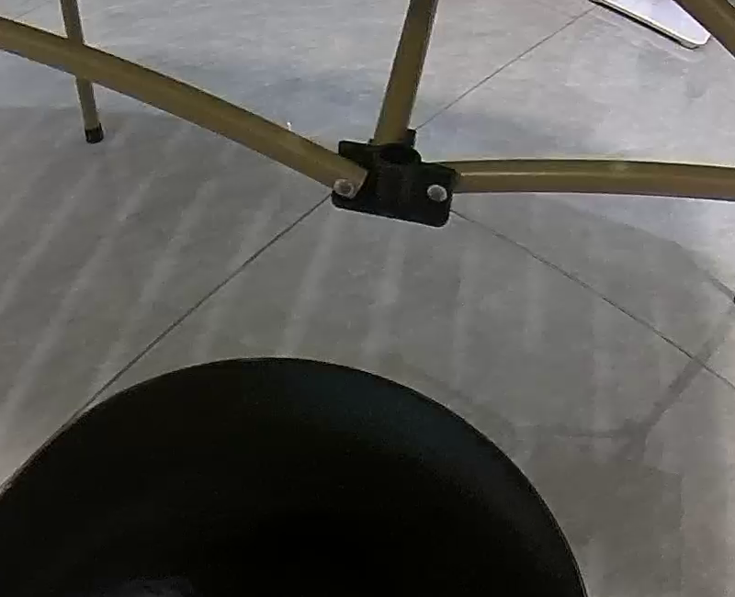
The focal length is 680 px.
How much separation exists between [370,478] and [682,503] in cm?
40.2

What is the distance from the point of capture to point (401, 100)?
0.306 meters

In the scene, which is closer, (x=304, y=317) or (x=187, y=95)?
(x=187, y=95)

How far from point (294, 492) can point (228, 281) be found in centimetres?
37.7

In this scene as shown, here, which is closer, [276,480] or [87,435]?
[87,435]

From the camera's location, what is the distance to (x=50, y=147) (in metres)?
0.806

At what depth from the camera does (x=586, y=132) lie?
970 mm

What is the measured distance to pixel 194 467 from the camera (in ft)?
0.931

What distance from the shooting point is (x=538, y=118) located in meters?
0.971

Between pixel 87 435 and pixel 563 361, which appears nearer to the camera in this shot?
pixel 87 435

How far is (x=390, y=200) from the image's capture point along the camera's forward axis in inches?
11.08

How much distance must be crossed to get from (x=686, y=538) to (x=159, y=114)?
78.7 cm

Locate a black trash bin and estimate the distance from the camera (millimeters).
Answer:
[265,477], 305 millimeters

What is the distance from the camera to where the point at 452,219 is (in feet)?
2.521

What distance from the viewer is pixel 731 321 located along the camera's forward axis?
73.7 cm

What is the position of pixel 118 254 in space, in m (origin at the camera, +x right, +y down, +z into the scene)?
(-0.253, -0.053, 0.676)

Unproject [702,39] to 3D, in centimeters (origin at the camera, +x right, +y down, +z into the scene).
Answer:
(78.3, -64.9, 138.3)

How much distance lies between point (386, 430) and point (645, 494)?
39.4cm
